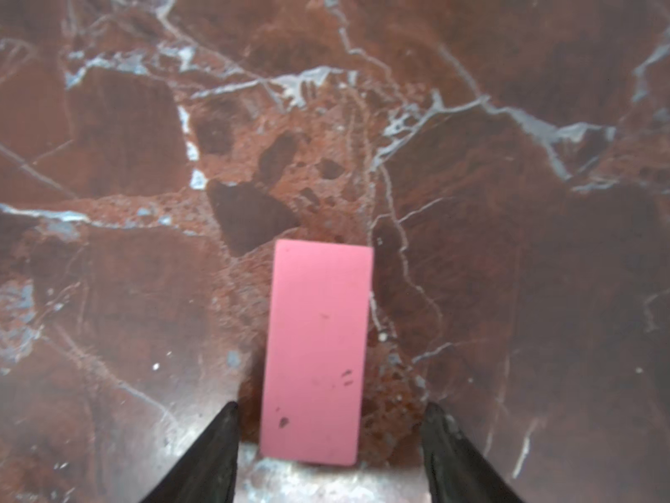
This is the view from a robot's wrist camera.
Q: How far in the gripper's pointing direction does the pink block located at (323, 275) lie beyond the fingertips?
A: 0.010 meters
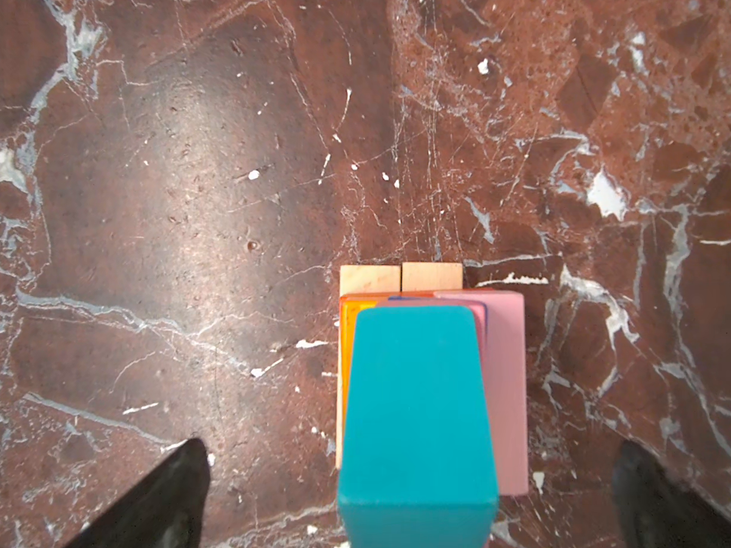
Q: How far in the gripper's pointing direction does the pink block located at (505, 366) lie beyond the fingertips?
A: 0.038 meters
